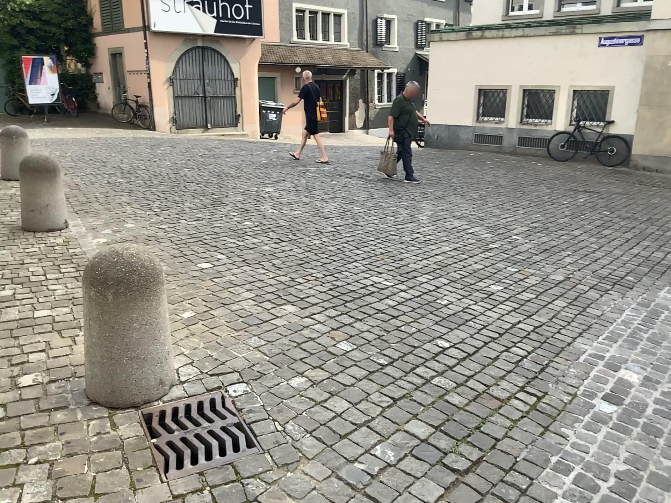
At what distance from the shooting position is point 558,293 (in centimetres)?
433

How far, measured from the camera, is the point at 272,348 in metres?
3.06

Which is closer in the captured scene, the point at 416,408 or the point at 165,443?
the point at 165,443

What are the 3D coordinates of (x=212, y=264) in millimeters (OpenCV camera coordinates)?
(-915, 100, 4348)

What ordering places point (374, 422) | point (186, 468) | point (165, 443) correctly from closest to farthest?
1. point (186, 468)
2. point (165, 443)
3. point (374, 422)

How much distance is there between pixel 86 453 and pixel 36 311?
1.51m

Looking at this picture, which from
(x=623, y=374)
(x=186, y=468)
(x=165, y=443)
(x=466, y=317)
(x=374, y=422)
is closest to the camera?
(x=186, y=468)

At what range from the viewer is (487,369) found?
3035mm

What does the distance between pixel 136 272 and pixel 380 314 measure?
5.76 feet

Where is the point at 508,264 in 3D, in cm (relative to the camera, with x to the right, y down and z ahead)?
(159, 11, 497)

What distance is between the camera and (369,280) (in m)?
4.31

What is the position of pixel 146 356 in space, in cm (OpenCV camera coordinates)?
(-81, 46, 246)

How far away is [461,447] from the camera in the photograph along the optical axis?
7.66ft

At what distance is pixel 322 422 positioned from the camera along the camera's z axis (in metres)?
2.42

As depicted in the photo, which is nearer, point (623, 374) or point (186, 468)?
point (186, 468)

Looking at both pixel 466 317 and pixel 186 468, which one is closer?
pixel 186 468

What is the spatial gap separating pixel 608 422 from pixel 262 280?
2.40m

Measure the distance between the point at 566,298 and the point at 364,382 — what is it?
2203mm

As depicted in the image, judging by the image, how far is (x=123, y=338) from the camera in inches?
94.3

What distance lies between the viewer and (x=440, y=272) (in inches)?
182

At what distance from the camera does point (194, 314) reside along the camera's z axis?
3434mm

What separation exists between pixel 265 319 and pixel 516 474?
1.73m

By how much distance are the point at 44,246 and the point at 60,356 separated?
2145 millimetres
